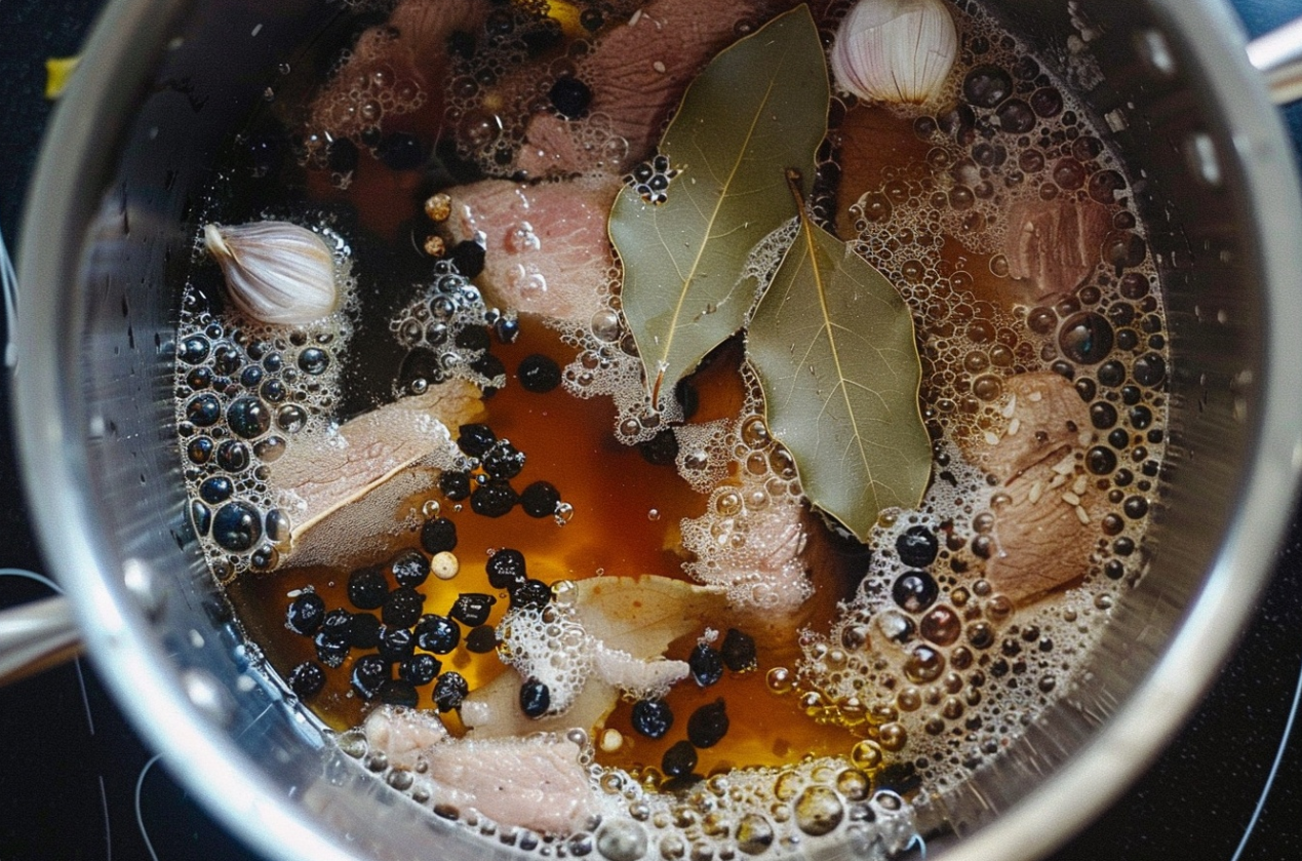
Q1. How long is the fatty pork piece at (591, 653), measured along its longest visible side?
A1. 53 millimeters

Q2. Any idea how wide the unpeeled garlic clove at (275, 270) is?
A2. 19 millimeters

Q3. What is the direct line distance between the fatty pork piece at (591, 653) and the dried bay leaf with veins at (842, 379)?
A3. 67 millimeters

